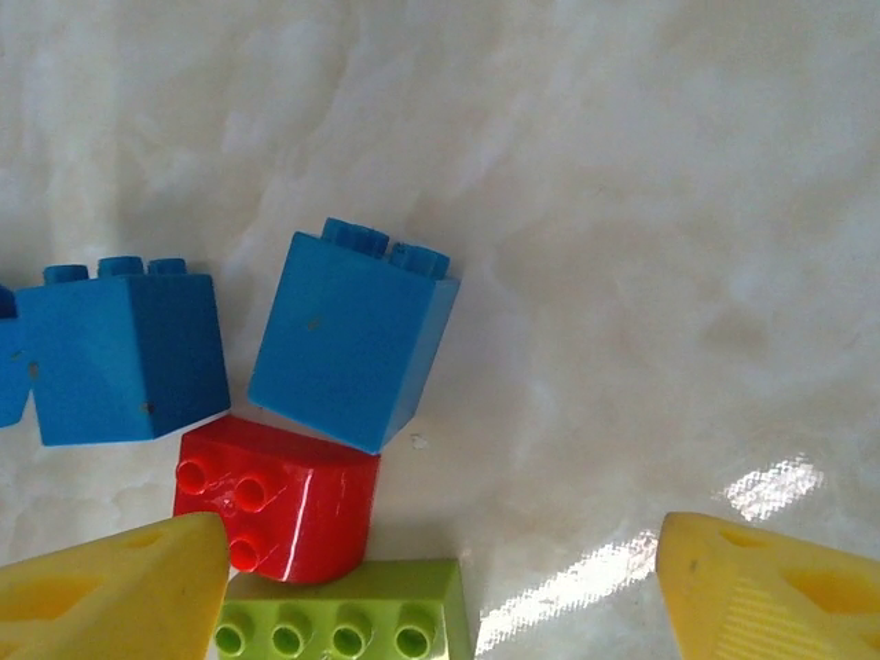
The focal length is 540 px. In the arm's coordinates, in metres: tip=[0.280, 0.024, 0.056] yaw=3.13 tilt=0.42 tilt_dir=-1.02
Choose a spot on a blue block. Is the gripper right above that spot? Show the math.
Blue block: at (359, 315)
Where the gripper would land: (485, 454)
Error right in the image ~ -0.021 m
Error up in the image ~ 0.038 m
Image right, in the arm's axes = (cos(yaw), sin(yaw)) = (cos(3.13), sin(3.13)) = (-1.000, 0.012)
Image up, in the arm's axes = (-sin(yaw), cos(yaw)) = (-0.012, -1.000)
Move = error right * image right + error up * image up = -0.021 * (-1.000, 0.012) + 0.038 * (-0.012, -1.000) = (0.021, -0.038) m
Target = tip + move = (0.280, 0.024) + (0.021, -0.038) = (0.301, -0.014) m
Length of the move = sqrt(0.021**2 + (-0.038)**2) = 0.043 m
Lined up (within 0.02 m)? 0.043 >= 0.02, so no
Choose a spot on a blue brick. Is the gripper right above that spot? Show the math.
Blue brick: at (14, 365)
Where the gripper would land: (485, 454)
Error right in the image ~ -0.137 m
Error up in the image ~ 0.021 m
Image right, in the arm's axes = (cos(yaw), sin(yaw)) = (cos(3.13), sin(3.13)) = (-1.000, 0.012)
Image up, in the arm's axes = (-sin(yaw), cos(yaw)) = (-0.012, -1.000)
Move = error right * image right + error up * image up = -0.137 * (-1.000, 0.012) + 0.021 * (-0.012, -1.000) = (0.137, -0.023) m
Target = tip + move = (0.280, 0.024) + (0.137, -0.023) = (0.417, 0.001) m
Length of the move = sqrt(0.137**2 + (-0.023)**2) = 0.139 m
Lined up (within 0.02 m)? 0.139 >= 0.02, so no
